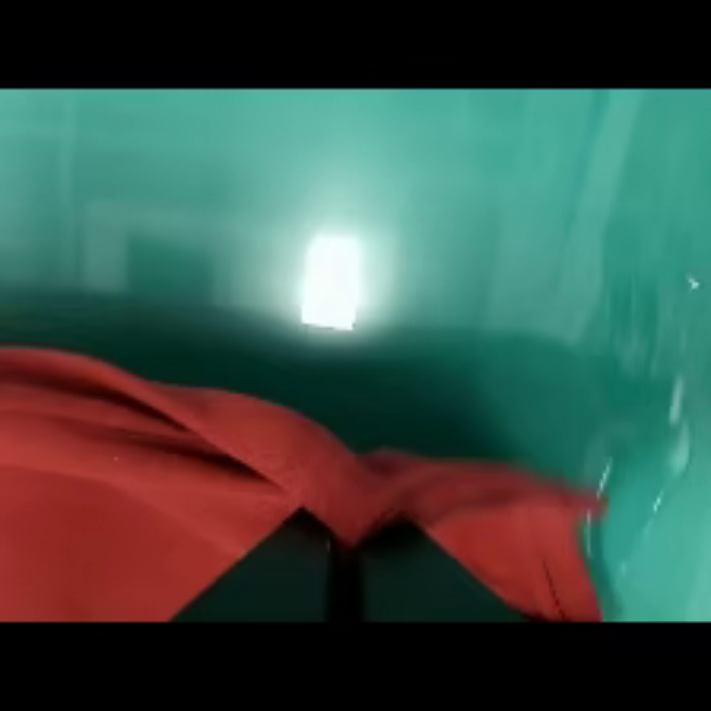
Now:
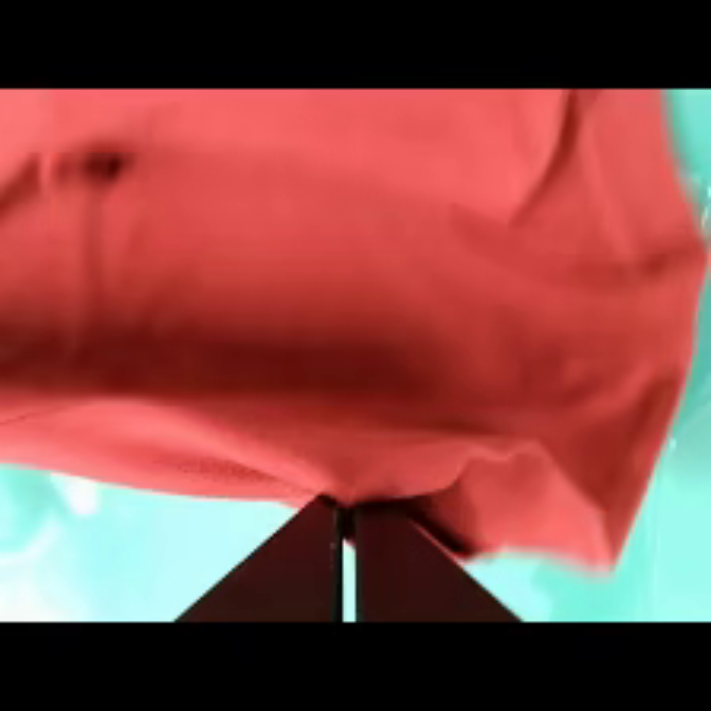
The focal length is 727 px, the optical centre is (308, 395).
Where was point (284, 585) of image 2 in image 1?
on the gripper
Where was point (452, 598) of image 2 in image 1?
on the gripper
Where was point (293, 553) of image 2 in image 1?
on the gripper
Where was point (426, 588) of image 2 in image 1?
on the gripper
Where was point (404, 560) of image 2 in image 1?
on the gripper
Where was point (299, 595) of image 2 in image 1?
on the gripper
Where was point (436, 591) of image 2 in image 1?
on the gripper
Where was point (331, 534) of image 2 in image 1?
on the gripper
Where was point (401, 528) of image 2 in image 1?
on the gripper
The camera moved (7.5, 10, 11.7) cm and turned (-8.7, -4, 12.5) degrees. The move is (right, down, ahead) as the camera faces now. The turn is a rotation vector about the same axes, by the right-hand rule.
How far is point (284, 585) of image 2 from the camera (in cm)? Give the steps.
Match in image 1: it moves with the camera, so can't triangulate
Depth by eye ~ 11.5 cm
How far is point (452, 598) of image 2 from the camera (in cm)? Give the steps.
Match in image 1: it moves with the camera, so can't triangulate
Depth by eye ~ 11.0 cm
